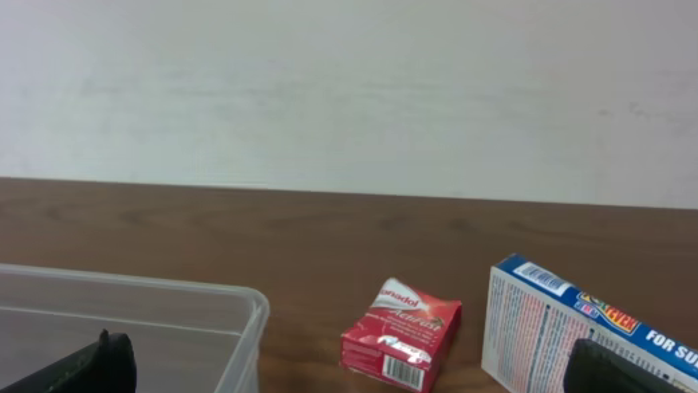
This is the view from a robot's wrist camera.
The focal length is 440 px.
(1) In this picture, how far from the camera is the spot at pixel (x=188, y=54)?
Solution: ~56.5 centimeters
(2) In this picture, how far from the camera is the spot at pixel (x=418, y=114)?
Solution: ~57.5 centimeters
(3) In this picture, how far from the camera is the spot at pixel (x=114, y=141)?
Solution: ~62.7 centimeters
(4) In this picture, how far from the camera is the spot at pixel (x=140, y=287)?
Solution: ~26.7 centimeters
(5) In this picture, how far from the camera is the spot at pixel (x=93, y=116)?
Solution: ~61.5 centimeters
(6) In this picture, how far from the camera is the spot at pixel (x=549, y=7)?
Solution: ~51.5 centimeters
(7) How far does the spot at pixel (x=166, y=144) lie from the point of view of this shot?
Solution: ~61.9 centimeters
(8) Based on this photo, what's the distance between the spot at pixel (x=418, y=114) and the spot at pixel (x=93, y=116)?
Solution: ~45.5 centimeters
